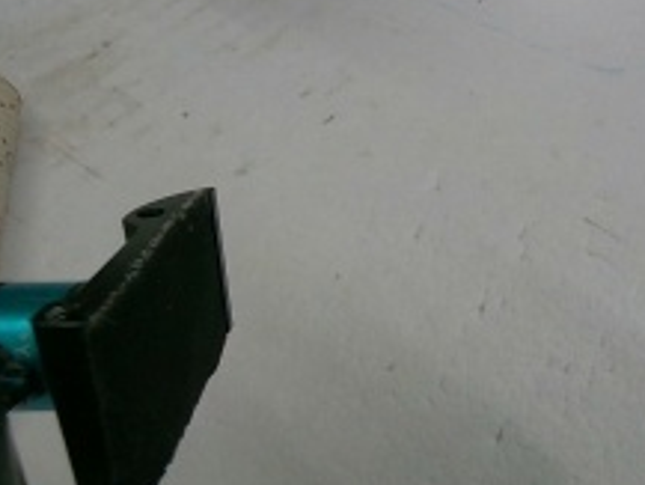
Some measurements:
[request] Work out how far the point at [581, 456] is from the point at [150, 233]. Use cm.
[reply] My estimate is 10.0 cm.
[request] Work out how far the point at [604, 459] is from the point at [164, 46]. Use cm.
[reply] My estimate is 18.8 cm.
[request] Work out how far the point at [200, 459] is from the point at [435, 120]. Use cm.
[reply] My estimate is 12.0 cm.
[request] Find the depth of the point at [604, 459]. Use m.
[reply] I'd say 0.131 m.
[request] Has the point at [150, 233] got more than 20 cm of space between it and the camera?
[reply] No
